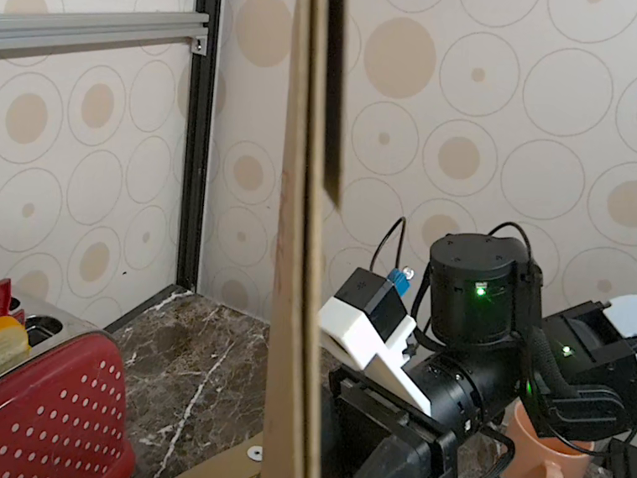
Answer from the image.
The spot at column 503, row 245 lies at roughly 39 cm from the camera.
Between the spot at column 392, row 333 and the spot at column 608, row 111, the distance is 53 cm.
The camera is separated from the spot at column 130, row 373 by 79 cm.
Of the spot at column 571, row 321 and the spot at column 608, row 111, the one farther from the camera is the spot at column 608, row 111.
